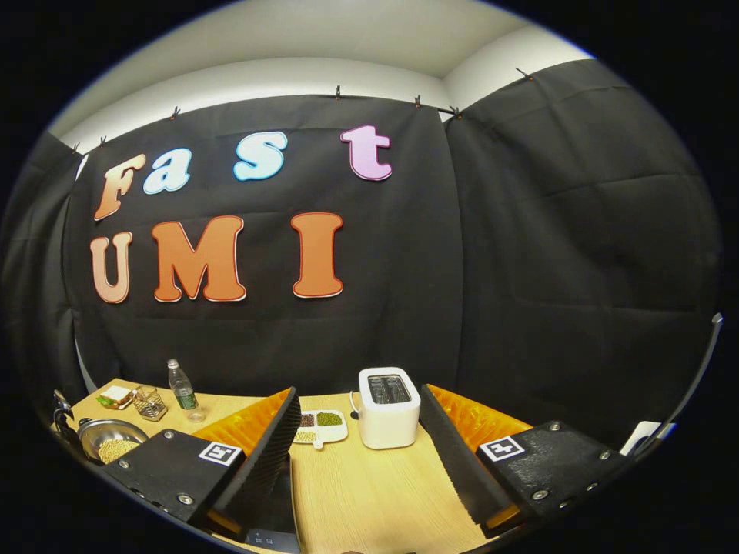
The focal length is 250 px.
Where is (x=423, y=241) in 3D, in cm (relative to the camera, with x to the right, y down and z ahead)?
(21.6, -15.8, 95.5)

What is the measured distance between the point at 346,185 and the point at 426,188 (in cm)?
34.8

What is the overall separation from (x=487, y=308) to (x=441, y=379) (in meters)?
0.41

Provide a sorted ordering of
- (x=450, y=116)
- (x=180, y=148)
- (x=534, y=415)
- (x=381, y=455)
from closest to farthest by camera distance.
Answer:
(x=381, y=455)
(x=534, y=415)
(x=180, y=148)
(x=450, y=116)

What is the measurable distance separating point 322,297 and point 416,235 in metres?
0.45

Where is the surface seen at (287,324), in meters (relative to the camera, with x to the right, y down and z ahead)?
(-0.284, 0.187, 0.809)

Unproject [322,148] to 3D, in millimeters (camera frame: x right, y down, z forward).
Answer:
(-183, -600, 867)

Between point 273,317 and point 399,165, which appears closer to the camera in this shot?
point 273,317

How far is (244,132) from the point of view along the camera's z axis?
0.77 meters

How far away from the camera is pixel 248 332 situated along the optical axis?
0.77 metres

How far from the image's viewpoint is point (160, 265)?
654 mm

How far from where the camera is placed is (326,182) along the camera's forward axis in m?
0.87

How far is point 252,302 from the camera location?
77.6 centimetres

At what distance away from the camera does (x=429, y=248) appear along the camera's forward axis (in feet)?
3.15

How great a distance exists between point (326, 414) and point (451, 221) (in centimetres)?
94.7

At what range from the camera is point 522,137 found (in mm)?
703

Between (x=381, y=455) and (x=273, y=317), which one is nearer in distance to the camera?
(x=381, y=455)

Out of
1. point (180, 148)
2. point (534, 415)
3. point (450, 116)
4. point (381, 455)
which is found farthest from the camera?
point (450, 116)

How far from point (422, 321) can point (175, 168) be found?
1.25 metres

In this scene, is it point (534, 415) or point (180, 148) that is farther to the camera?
point (180, 148)

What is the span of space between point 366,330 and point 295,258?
0.39 metres

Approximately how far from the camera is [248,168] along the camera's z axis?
30.66 inches

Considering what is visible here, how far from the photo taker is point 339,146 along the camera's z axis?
0.89 metres
